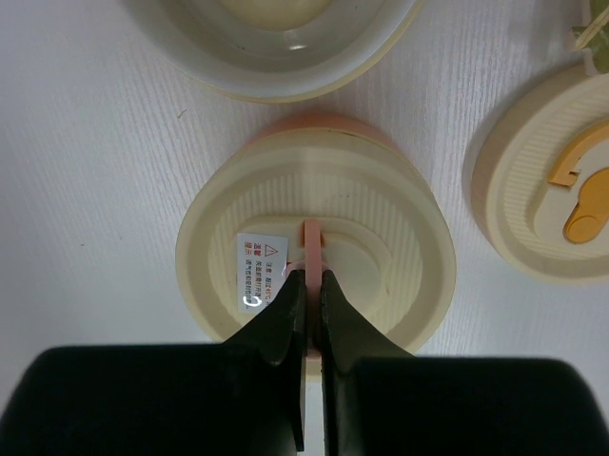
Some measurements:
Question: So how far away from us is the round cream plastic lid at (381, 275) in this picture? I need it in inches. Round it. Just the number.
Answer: 6

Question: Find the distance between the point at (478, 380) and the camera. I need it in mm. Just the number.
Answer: 31

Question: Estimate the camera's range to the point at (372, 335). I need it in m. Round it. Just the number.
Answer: 0.08

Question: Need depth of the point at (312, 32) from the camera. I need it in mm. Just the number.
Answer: 140

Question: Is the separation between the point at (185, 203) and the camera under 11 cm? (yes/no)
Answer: No.

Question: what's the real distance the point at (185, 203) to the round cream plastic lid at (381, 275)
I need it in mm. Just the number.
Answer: 125

